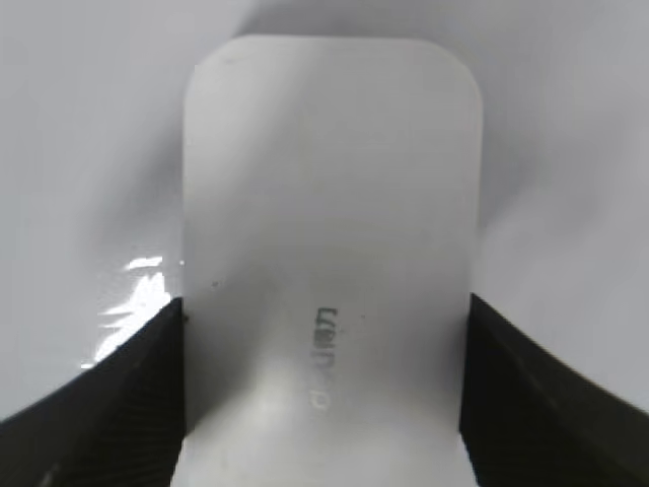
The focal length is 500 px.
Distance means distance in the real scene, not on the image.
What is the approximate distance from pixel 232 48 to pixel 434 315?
69 millimetres

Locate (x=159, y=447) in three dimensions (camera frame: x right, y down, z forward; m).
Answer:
(-0.031, 0.041, 0.092)

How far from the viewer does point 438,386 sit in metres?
0.11

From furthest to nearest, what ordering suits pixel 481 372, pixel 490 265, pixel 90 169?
pixel 490 265, pixel 90 169, pixel 481 372

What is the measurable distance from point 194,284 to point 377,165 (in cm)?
4.6

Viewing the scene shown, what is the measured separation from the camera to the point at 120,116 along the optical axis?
139mm

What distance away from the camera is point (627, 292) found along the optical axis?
0.17 meters

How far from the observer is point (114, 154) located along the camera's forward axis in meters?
0.14

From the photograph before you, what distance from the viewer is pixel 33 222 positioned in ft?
0.47

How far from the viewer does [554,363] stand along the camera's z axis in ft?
0.29

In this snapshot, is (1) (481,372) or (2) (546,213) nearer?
(1) (481,372)

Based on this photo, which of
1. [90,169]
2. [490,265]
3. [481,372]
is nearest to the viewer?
[481,372]

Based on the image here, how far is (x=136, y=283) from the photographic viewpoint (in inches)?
5.96

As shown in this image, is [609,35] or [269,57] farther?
[609,35]

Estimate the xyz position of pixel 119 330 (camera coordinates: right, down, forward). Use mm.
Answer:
(-64, 33, 155)

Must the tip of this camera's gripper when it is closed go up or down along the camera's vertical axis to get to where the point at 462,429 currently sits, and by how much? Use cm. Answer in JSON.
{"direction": "down", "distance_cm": 1.9}

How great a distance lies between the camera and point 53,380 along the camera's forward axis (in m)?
0.16

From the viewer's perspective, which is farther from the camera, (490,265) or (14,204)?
(490,265)

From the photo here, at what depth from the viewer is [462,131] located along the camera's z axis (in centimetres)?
10.1

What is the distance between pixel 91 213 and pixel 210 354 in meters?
0.07

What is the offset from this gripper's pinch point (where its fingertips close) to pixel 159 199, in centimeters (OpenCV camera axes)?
(-4.8, -3.3, 2.5)

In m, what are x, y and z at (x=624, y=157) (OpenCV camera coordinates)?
(0.093, -0.021, 0.157)

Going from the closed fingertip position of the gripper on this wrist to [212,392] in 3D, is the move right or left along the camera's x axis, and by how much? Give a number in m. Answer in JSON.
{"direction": "left", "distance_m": 0.024}

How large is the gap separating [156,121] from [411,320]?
3.50 inches

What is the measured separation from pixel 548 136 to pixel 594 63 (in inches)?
0.95

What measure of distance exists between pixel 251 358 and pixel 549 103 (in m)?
0.11

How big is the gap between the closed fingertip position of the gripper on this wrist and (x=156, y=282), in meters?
0.06
